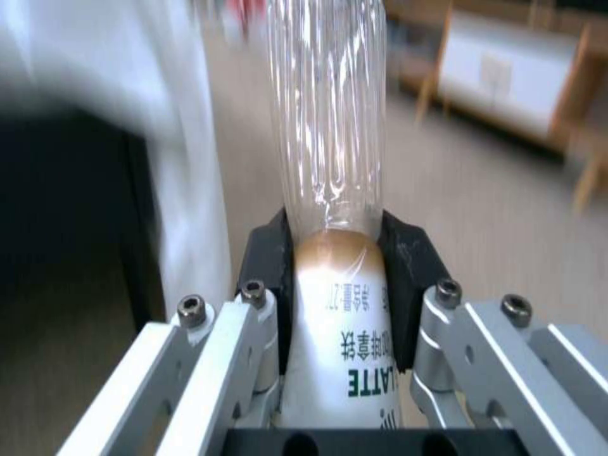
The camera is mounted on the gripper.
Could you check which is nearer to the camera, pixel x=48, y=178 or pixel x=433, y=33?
pixel x=48, y=178
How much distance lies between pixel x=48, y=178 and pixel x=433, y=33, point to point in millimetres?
1627
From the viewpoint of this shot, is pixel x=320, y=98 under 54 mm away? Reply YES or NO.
NO.
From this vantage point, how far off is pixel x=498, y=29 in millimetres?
1138
